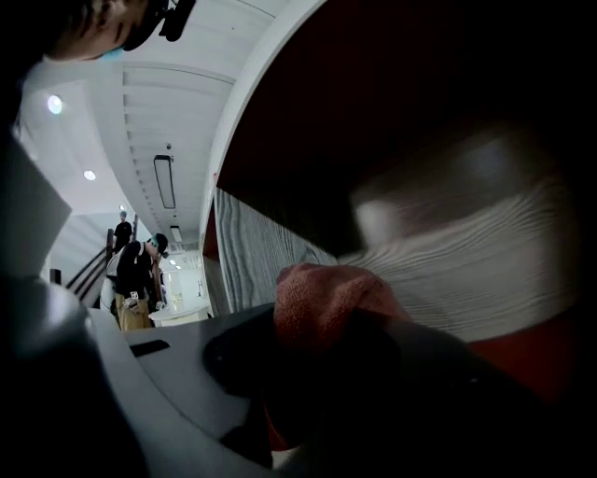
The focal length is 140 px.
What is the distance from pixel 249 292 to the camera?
101 millimetres

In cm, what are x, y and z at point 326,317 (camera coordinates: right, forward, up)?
(1.6, 7.8, -5.0)

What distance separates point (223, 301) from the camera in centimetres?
33.4

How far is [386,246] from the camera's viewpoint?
0.435ft

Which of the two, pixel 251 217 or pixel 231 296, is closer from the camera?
pixel 231 296

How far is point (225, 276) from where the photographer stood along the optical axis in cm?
9.5

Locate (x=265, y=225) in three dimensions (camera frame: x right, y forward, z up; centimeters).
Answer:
(-3.4, 13.0, 1.0)

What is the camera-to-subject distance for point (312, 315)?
79 mm

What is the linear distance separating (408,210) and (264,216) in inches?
5.44

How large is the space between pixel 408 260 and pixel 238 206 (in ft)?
0.548

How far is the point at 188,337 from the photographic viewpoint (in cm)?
4.3

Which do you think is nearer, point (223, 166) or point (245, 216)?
point (223, 166)

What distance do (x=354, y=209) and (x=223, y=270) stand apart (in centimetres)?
14.7

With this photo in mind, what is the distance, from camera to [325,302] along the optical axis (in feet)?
0.269

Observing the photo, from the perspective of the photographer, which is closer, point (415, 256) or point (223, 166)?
point (223, 166)

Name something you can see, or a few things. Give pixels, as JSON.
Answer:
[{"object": "reddish cloth", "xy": [326, 294]}]

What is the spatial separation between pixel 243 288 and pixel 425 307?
16.7cm

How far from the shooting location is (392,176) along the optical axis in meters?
0.122
